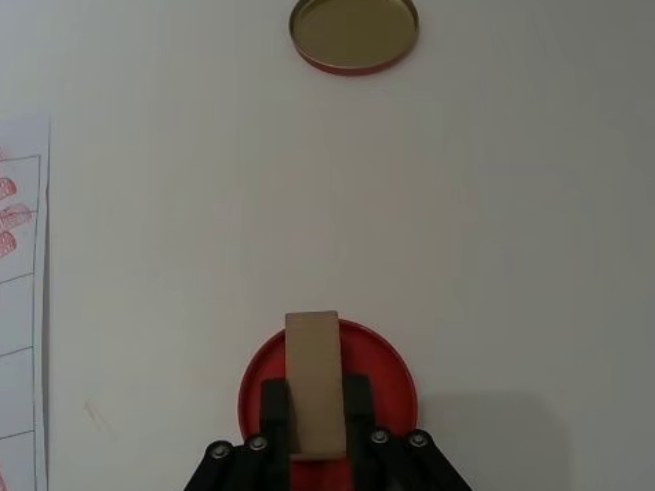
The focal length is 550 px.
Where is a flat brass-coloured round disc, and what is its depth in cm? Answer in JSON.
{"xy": [356, 25], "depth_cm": 28.2}
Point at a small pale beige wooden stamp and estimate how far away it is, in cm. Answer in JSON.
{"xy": [315, 381], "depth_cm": 15.9}
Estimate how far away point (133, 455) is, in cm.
19.9
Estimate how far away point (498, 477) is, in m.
0.186
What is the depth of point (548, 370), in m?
0.200
